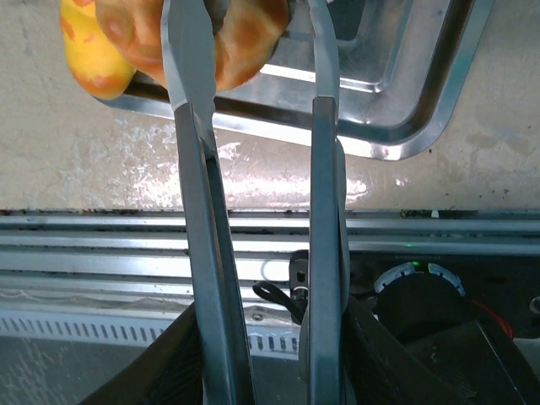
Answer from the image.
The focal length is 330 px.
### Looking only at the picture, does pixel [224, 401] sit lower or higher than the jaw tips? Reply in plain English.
In the picture, pixel [224, 401] appears lower than the jaw tips.

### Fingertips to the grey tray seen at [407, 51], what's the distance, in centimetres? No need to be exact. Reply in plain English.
Measured at the fingertips, my distance to the grey tray seen at [407, 51] is 19 cm.

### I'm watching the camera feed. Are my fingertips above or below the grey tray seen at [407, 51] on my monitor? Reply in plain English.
In the shot, the fingertips are below the grey tray seen at [407, 51].

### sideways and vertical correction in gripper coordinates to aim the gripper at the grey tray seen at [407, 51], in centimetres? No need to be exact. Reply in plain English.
In gripper coordinates, pointing the fingers straight at the grey tray seen at [407, 51] calls for a shift of 8 cm to the right and 6 cm up.

